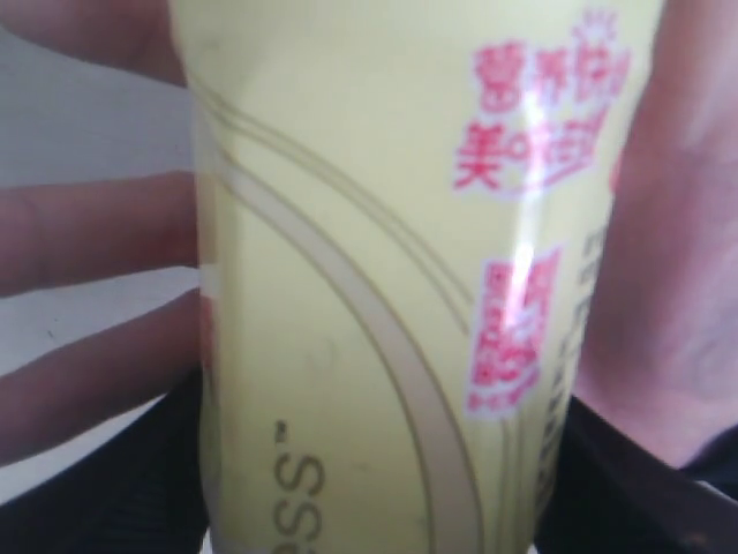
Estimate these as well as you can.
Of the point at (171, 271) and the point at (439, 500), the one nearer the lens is the point at (439, 500).
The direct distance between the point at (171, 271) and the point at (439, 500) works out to 17.1 centimetres.
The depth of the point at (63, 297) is 22.0 centimetres.
